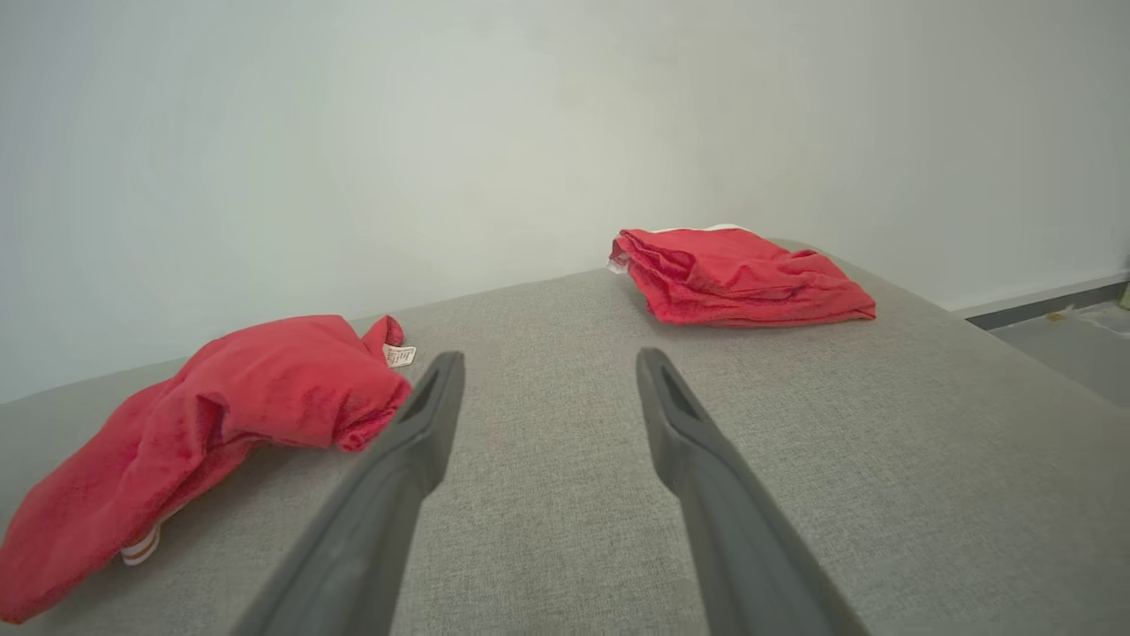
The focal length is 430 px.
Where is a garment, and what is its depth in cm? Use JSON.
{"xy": [716, 276], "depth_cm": 29.3}
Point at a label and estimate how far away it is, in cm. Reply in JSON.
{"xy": [398, 354], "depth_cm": 36.6}
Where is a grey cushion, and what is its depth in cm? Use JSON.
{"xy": [936, 456], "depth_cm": 21.3}
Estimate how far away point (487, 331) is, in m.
0.380
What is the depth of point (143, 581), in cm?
21.2
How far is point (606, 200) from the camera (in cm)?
61.5
